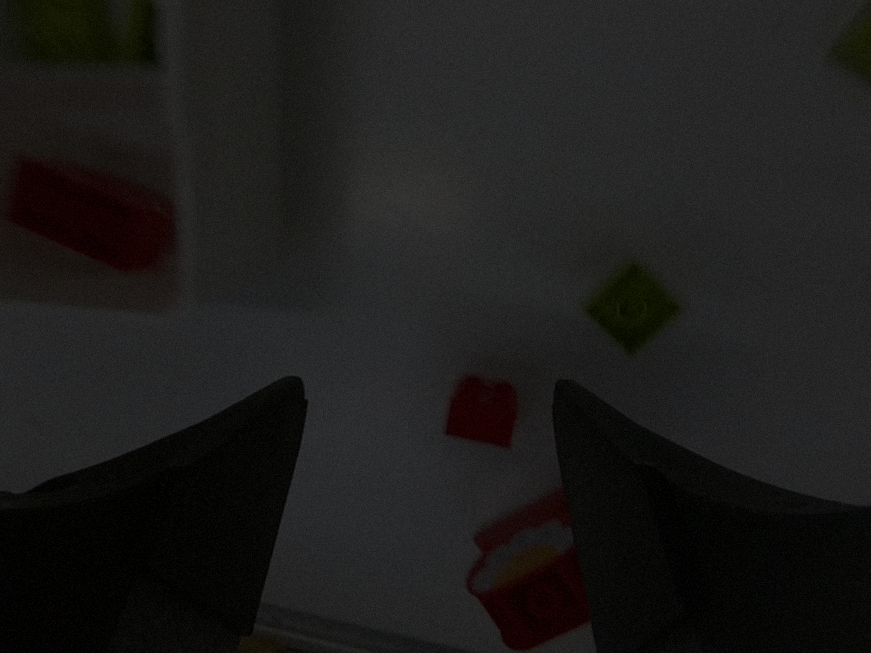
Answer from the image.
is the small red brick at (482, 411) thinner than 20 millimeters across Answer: No.
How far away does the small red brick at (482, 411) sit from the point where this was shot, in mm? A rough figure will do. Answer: 244 millimeters.
